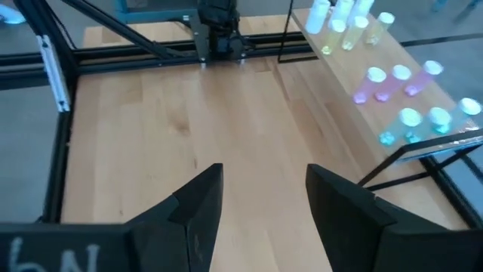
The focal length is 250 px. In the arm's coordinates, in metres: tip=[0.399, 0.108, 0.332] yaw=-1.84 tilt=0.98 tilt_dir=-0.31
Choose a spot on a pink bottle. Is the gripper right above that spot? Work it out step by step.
Pink bottle: pixel (432, 70)
Spot straight below the gripper: (234, 271)
Error right in the image ≈ 0.310 m
Error up in the image ≈ 0.266 m
Image right, in the arm's axes = (cos(yaw), sin(yaw)) = (cos(-1.84), sin(-1.84)) = (-0.266, -0.964)
Image up, in the arm's axes = (-sin(yaw), cos(yaw)) = (0.964, -0.266)
Move = error right · image right + error up · image up = 0.310 · (-0.266, -0.964) + 0.266 · (0.964, -0.266) = (0.174, -0.370) m
Goal = tip + move = (0.399, 0.108) + (0.174, -0.370) = (0.573, -0.262) m
Distance to move = √(0.174² + (-0.370)²) = 0.409 m
Lined up (within 0.02 m)? 0.409 ≥ 0.02, so no
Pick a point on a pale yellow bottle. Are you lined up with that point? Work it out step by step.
Pale yellow bottle: pixel (337, 25)
Spot straight below the gripper: (234, 271)
Error right in the image ≈ 0.179 m
Error up in the image ≈ 0.384 m
Image right, in the arm's axes = (cos(yaw), sin(yaw)) = (cos(-1.84), sin(-1.84)) = (-0.266, -0.964)
Image up, in the arm's axes = (-sin(yaw), cos(yaw)) = (0.964, -0.266)
Move = error right · image right + error up · image up = 0.179 · (-0.266, -0.964) + 0.384 · (0.964, -0.266) = (0.323, -0.275) m
Goal = tip + move = (0.399, 0.108) + (0.323, -0.275) = (0.722, -0.167) m
Distance to move = √(0.323² + (-0.275)²) = 0.424 m
Lined up (within 0.02 m)? 0.424 ≥ 0.02, so no
